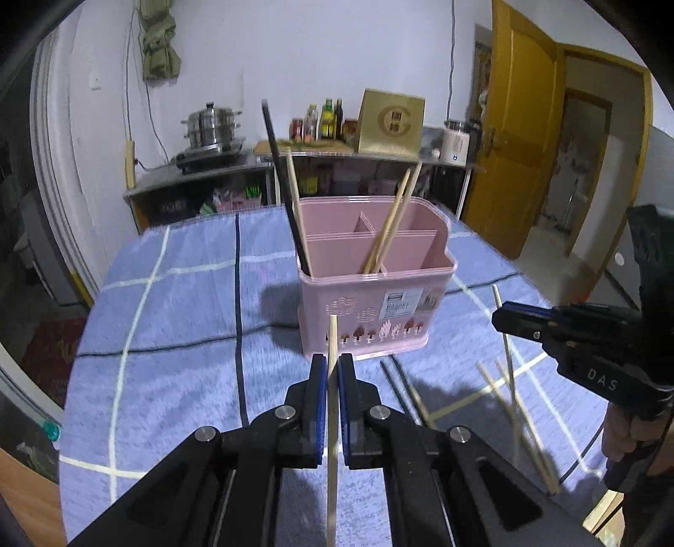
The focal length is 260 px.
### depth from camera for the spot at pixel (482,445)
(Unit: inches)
2.2 in

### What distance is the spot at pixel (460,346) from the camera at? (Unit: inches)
11.2 in

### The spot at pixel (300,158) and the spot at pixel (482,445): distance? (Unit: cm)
148.1 cm

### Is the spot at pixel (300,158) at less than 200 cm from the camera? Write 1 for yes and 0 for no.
1

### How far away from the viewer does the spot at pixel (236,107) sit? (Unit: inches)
43.7 in

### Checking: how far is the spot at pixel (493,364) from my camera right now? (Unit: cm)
26.4 cm

